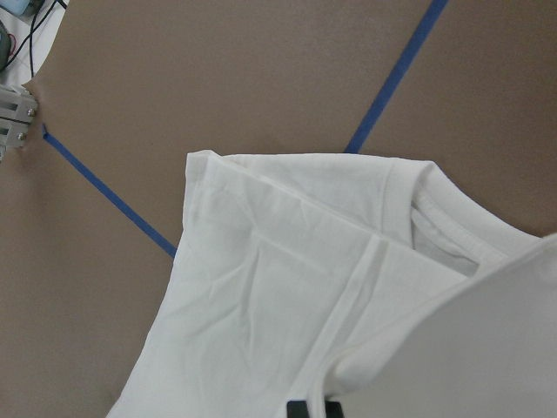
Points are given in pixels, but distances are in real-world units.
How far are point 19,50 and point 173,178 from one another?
1.770ft

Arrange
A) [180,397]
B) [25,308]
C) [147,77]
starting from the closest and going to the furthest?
[180,397]
[147,77]
[25,308]

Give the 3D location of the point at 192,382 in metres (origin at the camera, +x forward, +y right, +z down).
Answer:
(0.368, -0.079, 0.160)

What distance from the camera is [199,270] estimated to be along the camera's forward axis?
1.211 feet

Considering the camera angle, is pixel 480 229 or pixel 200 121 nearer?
pixel 480 229

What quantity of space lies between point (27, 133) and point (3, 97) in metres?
0.054

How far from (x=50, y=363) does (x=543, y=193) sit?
52.0 centimetres

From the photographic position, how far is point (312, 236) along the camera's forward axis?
0.315 metres

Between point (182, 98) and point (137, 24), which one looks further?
point (137, 24)

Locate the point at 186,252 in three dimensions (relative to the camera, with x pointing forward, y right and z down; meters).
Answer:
(0.377, -0.087, 0.042)

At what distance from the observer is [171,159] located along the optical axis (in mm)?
392

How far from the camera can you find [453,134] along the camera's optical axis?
272 mm

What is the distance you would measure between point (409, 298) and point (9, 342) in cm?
50.5

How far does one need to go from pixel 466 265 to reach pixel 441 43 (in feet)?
0.499

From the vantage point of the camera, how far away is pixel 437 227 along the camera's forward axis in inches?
10.65

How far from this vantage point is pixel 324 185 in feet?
1.018

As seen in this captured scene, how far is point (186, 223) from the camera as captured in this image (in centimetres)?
37.9

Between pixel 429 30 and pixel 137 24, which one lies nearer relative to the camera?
pixel 429 30

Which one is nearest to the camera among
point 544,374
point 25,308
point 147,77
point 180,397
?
point 544,374

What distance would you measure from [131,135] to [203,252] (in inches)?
6.02

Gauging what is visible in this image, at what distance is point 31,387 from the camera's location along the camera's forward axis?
1.592 ft

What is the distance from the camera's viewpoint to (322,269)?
1.017 feet

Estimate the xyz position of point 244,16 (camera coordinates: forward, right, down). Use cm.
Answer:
(35.7, -3.1, -17.0)
